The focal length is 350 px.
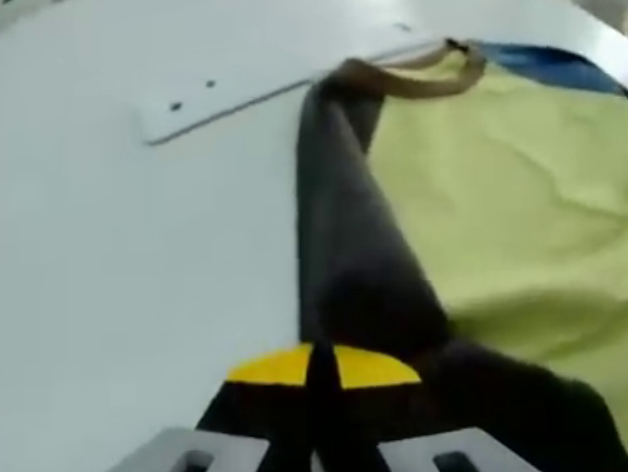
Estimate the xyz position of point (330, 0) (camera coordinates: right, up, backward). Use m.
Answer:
(0.018, 0.265, -0.338)

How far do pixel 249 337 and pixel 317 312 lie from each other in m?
0.034

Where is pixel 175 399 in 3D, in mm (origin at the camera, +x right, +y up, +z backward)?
(-59, -71, -132)

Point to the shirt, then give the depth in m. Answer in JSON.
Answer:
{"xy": [557, 222], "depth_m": 0.173}

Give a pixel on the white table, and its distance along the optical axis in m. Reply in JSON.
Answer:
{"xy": [24, 239], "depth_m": 0.172}

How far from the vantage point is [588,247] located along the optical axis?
0.163 meters

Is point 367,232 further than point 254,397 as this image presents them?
Yes

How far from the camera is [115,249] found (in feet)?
0.559

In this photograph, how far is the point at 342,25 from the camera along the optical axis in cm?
29.9

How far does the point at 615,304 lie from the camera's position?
0.466 ft

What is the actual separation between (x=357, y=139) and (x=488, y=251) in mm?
100

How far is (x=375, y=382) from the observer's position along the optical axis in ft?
0.289

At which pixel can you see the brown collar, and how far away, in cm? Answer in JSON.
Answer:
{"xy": [415, 75], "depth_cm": 24.7}

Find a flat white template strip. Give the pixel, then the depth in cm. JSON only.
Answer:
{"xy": [274, 85], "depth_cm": 24.1}

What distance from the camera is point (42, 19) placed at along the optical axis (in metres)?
0.414

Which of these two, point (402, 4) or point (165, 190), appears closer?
point (165, 190)

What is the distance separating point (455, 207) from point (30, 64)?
0.506 metres

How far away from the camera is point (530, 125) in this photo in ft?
0.715

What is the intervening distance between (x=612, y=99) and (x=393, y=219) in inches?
11.55

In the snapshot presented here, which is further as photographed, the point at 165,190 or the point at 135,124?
the point at 135,124

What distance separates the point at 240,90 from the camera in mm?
239
